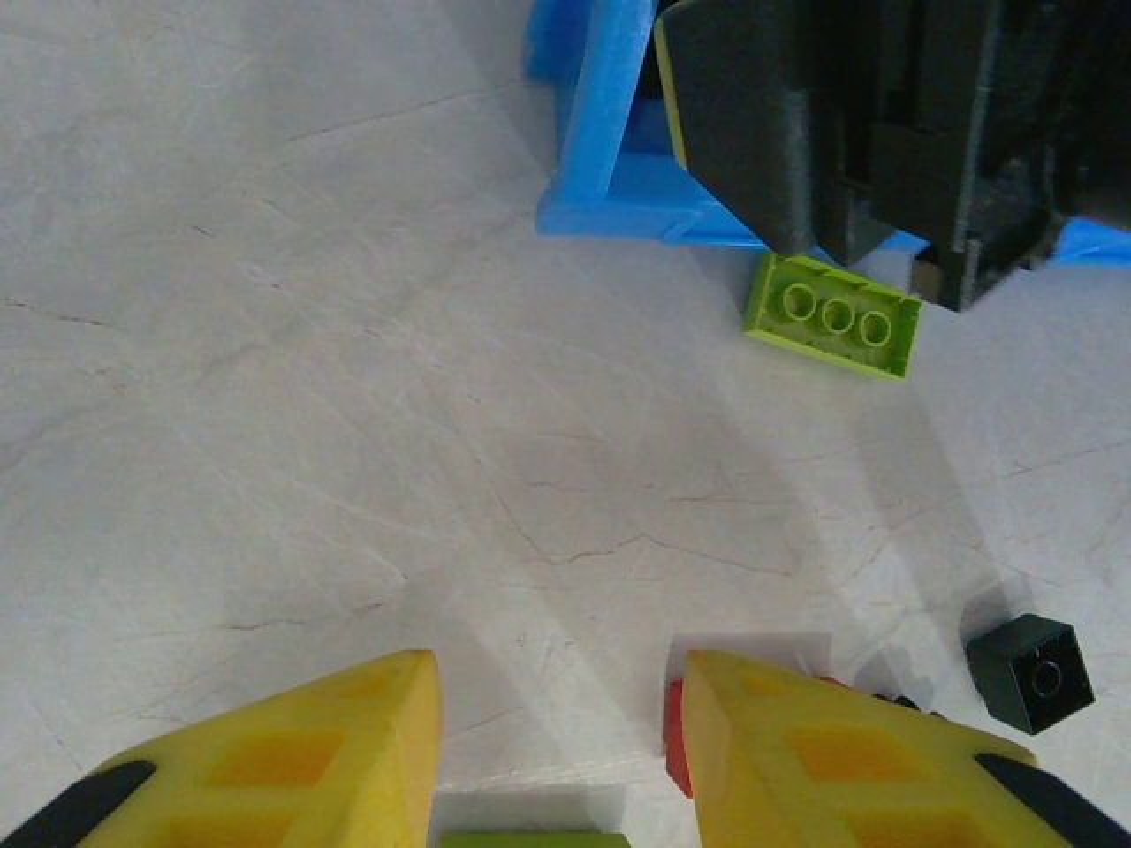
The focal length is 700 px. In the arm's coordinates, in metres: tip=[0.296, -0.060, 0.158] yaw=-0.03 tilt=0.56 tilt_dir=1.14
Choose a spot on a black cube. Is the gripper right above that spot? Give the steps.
Black cube: at (1027, 663)
Where the gripper would land: (455, 558)
Offset right in the image ≈ 0.206 m
Offset up in the image ≈ -0.044 m
Image right, in the arm's axes = (cos(yaw), sin(yaw)) = (cos(-0.03), sin(-0.03)) = (1.000, -0.030)
Image up, in the arm's axes = (-sin(yaw), cos(yaw)) = (0.030, 1.000)
Move = offset right * image right + offset up * image up = 0.206 * (1.000, -0.030) + (-0.044) * (0.030, 1.000) = (0.205, -0.050) m
New position = tip + move = (0.296, -0.060) + (0.205, -0.050) = (0.501, -0.110) m
Length of the move = sqrt(0.205^2 + (-0.050)^2) = 0.211 m
Lined up (within 0.02 m)? 0.211 >= 0.02, so no
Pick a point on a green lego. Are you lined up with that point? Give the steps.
Green lego: at (810, 308)
Where the gripper would land: (455, 558)
Offset right in the image ≈ 0.123 m
Offset up in the image ≈ 0.086 m
Image right, in the arm's axes = (cos(yaw), sin(yaw)) = (cos(-0.03), sin(-0.03)) = (1.000, -0.030)
Image up, in the arm's axes = (-sin(yaw), cos(yaw)) = (0.030, 1.000)
Move = offset right * image right + offset up * image up = 0.123 * (1.000, -0.030) + 0.086 * (0.030, 1.000) = (0.126, 0.082) m
New position = tip + move = (0.296, -0.060) + (0.126, 0.082) = (0.422, 0.022) m
Length of the move = sqrt(0.126^2 + 0.082^2) = 0.150 m
Lined up (within 0.02 m)? 0.150 >= 0.02, so no
